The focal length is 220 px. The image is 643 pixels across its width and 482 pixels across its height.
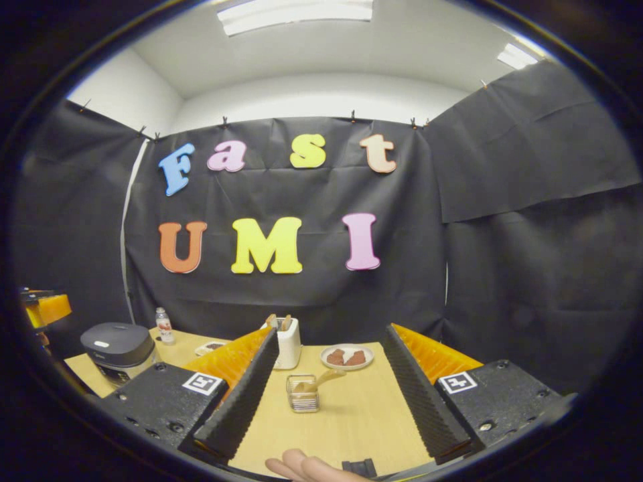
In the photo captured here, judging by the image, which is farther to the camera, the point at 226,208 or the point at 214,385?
the point at 226,208

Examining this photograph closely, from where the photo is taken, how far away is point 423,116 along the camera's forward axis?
1.27 meters

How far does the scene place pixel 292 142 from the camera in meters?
1.15

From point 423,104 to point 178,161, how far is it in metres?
1.93

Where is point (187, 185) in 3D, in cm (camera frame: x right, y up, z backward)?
(-80.6, 37.8, -106.5)

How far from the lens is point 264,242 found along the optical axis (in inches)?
40.92

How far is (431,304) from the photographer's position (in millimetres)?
970

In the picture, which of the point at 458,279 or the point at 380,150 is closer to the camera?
the point at 458,279

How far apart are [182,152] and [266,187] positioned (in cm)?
70.9

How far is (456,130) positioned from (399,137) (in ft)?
1.29

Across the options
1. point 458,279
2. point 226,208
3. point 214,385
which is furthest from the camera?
point 226,208

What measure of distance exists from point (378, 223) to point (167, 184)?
129.3cm

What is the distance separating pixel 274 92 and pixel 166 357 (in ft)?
6.96

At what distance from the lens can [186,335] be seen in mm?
842

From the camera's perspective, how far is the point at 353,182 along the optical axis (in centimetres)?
109.9

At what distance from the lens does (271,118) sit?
1187 millimetres

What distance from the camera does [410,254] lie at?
1015mm

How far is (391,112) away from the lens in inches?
50.55

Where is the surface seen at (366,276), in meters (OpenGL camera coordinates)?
(0.215, -0.197, -1.007)

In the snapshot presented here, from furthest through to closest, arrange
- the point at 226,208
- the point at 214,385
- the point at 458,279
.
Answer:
the point at 226,208, the point at 458,279, the point at 214,385

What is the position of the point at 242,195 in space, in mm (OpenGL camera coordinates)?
(-423, 280, -1074)

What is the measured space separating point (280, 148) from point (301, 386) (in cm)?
128.1
